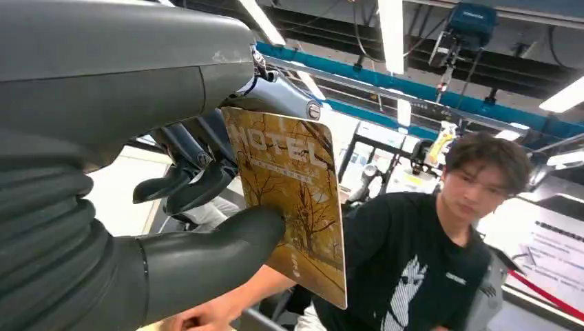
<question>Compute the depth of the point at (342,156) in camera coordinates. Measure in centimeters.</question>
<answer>555 centimeters, roughly.</answer>
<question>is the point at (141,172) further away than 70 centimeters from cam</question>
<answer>no</answer>
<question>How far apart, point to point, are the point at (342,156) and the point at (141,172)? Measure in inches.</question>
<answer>Approximately 202 inches.</answer>
